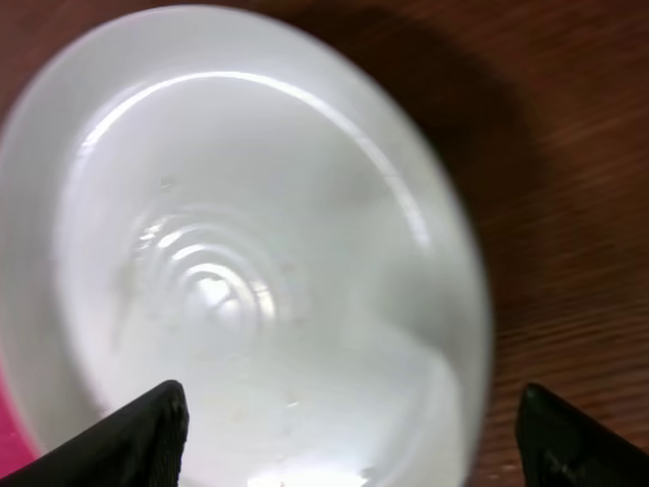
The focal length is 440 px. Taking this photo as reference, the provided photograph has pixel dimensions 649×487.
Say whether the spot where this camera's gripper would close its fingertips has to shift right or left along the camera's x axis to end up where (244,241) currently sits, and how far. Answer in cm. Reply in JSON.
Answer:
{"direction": "left", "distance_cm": 3.2}

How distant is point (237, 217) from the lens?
0.148 metres

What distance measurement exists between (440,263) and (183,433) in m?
0.075

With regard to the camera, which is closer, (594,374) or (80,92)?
(594,374)

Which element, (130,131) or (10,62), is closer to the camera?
(130,131)

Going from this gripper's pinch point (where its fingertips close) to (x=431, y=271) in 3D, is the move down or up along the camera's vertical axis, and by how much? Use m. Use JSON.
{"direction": "up", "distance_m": 0.027}

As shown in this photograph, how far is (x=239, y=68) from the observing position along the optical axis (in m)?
0.126

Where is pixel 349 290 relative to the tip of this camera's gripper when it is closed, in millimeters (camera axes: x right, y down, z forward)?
(2, -20, 40)

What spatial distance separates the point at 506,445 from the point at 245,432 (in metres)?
0.089

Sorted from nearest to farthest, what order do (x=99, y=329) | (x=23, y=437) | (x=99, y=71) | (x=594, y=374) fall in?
(x=594, y=374) < (x=99, y=71) < (x=99, y=329) < (x=23, y=437)

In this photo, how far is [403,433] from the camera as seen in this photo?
0.433 ft

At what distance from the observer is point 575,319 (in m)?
0.113

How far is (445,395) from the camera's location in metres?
0.123

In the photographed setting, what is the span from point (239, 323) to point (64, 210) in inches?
3.06

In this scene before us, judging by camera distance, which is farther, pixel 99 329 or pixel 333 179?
pixel 99 329

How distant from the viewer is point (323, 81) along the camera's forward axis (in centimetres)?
11.6

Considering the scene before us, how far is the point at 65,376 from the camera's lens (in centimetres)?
18.1

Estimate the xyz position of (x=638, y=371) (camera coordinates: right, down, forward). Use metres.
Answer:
(0.082, 0.033, 0.108)

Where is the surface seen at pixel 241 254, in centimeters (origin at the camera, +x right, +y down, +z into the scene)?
(-2.8, 0.4, 15.0)

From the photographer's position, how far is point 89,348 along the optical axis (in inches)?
7.15

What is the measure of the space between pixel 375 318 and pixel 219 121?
0.078 metres

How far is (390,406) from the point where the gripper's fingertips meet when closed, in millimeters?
44

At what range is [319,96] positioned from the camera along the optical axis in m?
0.121

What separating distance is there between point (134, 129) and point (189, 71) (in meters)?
0.032

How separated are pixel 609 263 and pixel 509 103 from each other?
49 millimetres

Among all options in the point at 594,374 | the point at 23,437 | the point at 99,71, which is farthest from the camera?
the point at 23,437

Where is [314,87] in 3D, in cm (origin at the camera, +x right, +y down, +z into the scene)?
(-0.3, -4.3, 12.0)
